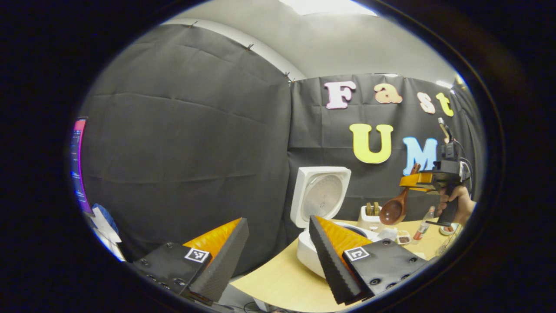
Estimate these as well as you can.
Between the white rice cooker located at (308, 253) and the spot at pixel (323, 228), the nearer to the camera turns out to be the spot at pixel (323, 228).
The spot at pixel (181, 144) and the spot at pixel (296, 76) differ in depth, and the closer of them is the spot at pixel (181, 144).
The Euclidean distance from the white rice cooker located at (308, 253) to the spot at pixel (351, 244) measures 17 inches.
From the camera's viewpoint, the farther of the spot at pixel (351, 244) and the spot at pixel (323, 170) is the spot at pixel (323, 170).
